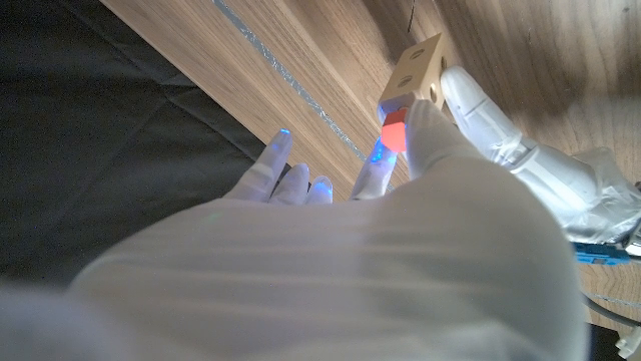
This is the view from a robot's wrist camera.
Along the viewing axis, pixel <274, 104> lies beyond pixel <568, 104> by 8 inches.
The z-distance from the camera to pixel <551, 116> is 9 inches.
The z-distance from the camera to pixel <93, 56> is 16 inches.
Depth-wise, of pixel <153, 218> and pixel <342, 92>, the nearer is pixel <342, 92>.
